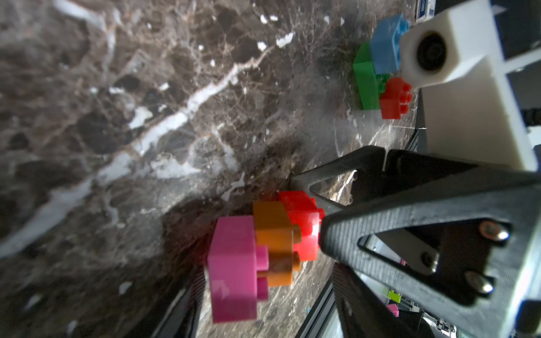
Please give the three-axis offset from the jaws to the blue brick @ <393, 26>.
right: 11.3 centimetres, up: 11.4 centimetres, forward: 13.7 centimetres
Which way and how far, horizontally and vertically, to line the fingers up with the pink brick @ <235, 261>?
left: 1.2 centimetres, up: 2.0 centimetres
